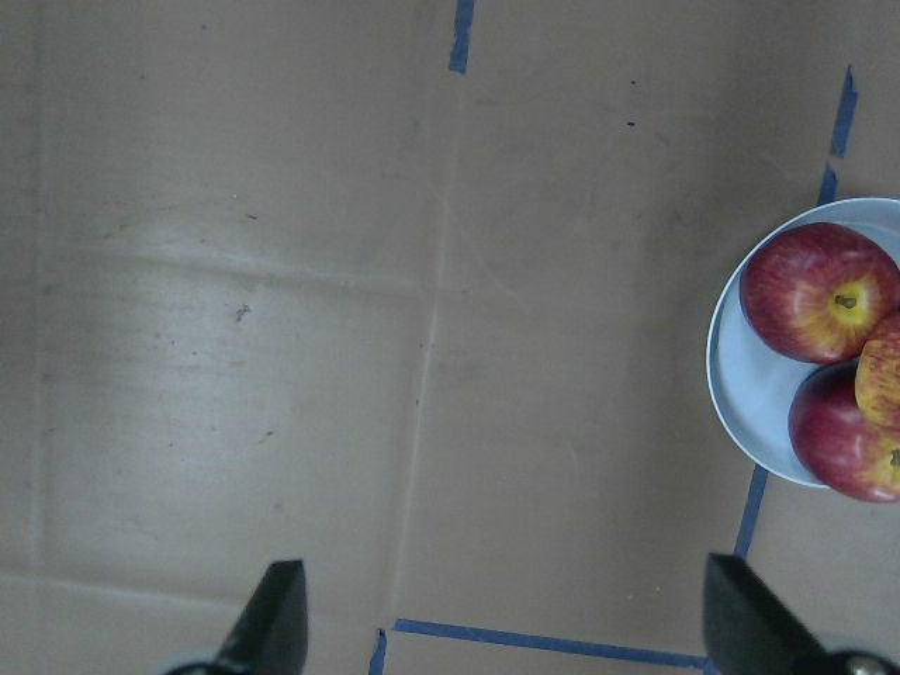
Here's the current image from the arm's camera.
<question>Is the apple at [820, 281] on the gripper's right or left side?</question>
<answer>Right</answer>
<question>How long is a straight line from the fingertips to the plate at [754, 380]?</question>
<answer>Approx. 317 mm</answer>
<question>Up-down offset from the TCP line to the apple at [820, 281], per the wrist camera?</question>
<answer>71 mm up</answer>
<question>What's the distance to the apple at [820, 281] from the camera position?</question>
<answer>Approx. 339 mm</answer>
